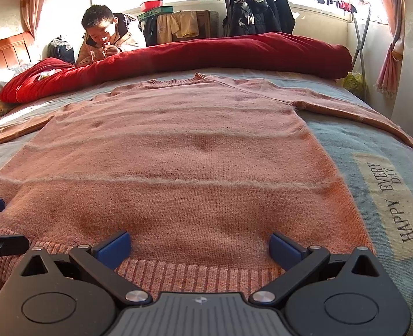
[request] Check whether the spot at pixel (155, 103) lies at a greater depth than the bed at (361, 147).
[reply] Yes
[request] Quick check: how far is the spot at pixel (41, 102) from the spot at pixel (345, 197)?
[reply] 1.016 meters
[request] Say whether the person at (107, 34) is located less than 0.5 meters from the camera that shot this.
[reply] No
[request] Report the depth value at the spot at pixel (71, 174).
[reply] 0.199 meters
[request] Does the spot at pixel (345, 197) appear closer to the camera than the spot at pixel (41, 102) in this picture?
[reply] Yes
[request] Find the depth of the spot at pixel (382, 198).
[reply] 0.165 meters
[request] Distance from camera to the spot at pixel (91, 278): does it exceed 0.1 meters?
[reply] No
